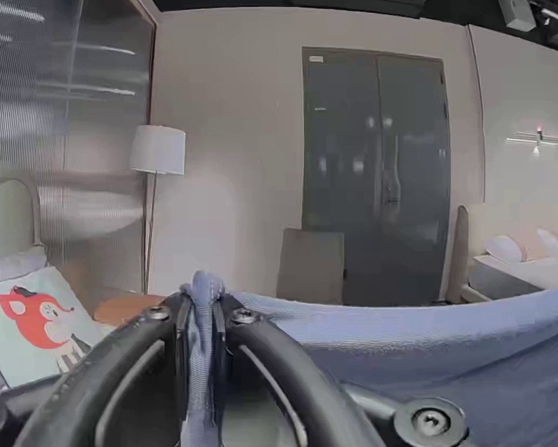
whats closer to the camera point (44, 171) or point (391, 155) Point (44, 171)
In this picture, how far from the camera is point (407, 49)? Roughly 2.50 meters
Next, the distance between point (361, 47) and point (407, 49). Roughly 0.50 meters
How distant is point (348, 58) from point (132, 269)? Roughly 2.62 meters
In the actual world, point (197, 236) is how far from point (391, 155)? Roughly 1.84 meters
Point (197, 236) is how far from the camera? Roughly 2.55 meters
